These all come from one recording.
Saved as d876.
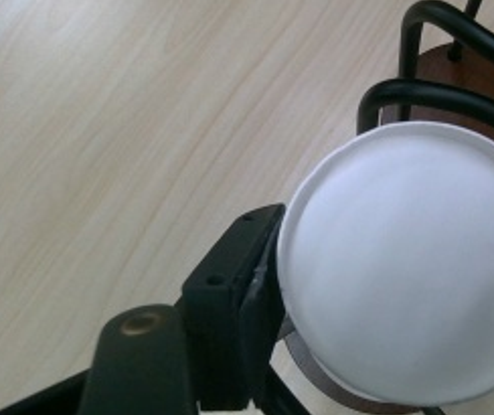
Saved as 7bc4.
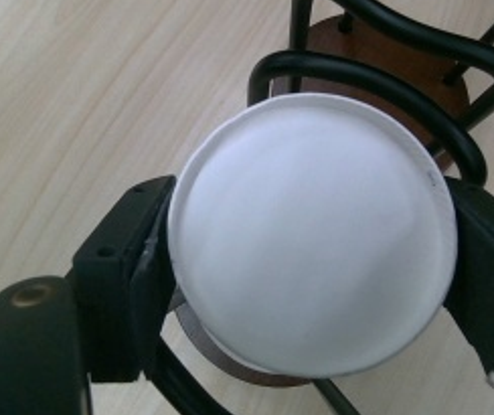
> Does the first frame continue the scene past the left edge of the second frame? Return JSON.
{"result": "yes"}
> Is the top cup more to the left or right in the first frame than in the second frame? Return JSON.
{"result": "right"}
